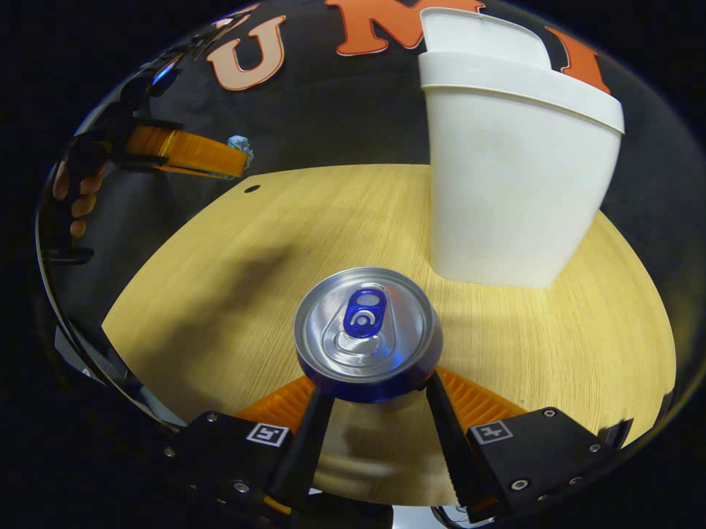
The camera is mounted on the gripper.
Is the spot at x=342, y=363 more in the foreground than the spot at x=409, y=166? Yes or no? Yes
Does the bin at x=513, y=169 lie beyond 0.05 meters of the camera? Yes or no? Yes
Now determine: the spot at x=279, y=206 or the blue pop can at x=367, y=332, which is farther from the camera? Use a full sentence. Ranking the spot at x=279, y=206 and the blue pop can at x=367, y=332 by depth, the farther comes out as the spot at x=279, y=206.
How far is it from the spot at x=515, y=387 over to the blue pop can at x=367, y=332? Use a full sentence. In the real scene, the spot at x=515, y=387 and the blue pop can at x=367, y=332 are separated by 0.166 meters, point to point.
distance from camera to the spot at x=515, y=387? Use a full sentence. The spot at x=515, y=387 appears at a camera distance of 0.140 meters.
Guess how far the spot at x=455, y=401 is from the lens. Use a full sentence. Measured from the camera, the spot at x=455, y=401 is 0.088 meters away.
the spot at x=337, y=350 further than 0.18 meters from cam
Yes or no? No
